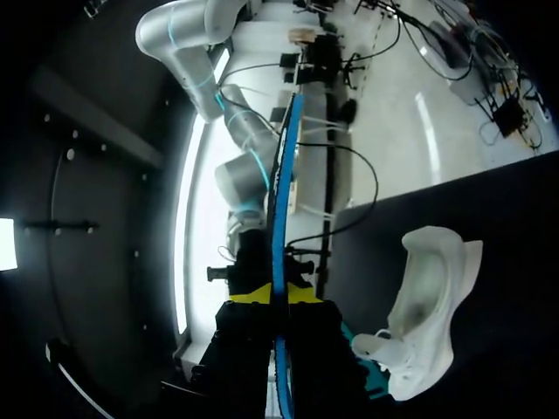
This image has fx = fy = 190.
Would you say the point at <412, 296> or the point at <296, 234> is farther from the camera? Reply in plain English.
The farther one is the point at <296, 234>.
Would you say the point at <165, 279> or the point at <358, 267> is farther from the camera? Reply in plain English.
The farther one is the point at <165, 279>.
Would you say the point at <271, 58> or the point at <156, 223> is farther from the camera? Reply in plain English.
The farther one is the point at <271, 58>.
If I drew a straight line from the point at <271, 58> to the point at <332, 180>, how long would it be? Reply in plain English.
My estimate is 332 centimetres.
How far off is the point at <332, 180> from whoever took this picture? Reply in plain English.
It's roughly 313 centimetres from the lens.
